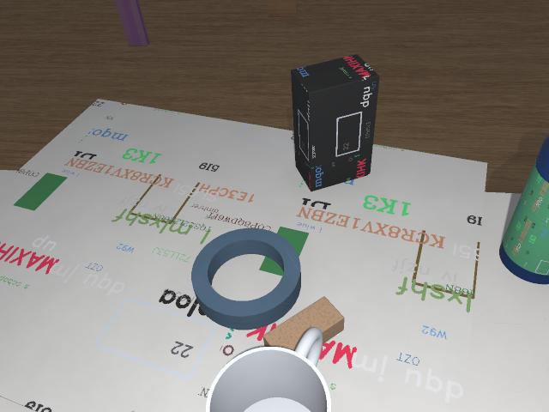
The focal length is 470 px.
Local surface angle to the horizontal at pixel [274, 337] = 0°
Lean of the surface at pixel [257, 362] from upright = 0°
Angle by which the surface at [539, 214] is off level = 90°
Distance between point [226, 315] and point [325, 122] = 22.8 cm
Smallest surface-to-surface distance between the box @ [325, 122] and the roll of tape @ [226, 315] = 9.4 cm
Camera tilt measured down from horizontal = 45°
